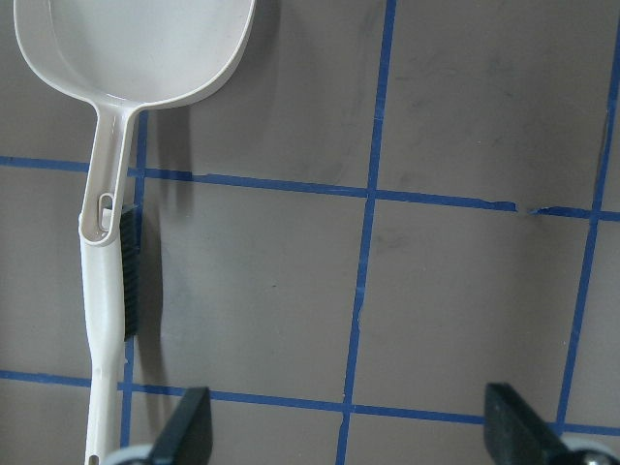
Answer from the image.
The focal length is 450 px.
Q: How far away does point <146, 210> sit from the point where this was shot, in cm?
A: 47.7 cm
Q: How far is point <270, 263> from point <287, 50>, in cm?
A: 22.2 cm
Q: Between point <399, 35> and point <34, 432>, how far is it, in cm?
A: 59.1 cm
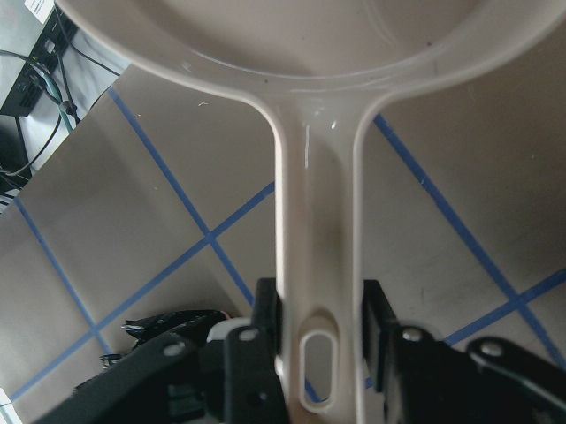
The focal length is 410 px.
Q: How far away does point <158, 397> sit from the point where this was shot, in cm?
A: 9.5 cm
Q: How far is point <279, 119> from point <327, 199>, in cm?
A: 3.3 cm
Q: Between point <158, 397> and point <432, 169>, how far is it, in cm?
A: 36.6 cm
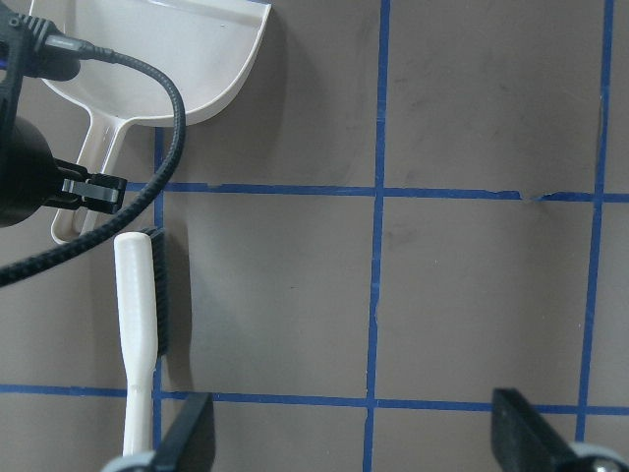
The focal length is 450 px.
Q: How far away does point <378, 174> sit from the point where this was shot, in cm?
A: 49.7 cm
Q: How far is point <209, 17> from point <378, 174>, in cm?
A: 25.0 cm
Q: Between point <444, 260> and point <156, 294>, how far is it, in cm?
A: 31.8 cm
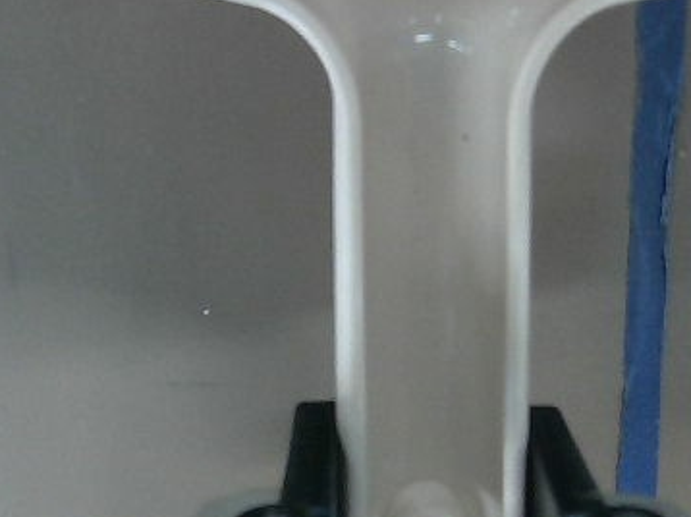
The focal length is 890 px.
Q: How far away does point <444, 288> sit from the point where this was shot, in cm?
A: 14.4 cm
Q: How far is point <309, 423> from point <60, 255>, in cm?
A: 9.5 cm
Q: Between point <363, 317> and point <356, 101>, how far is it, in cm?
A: 3.4 cm
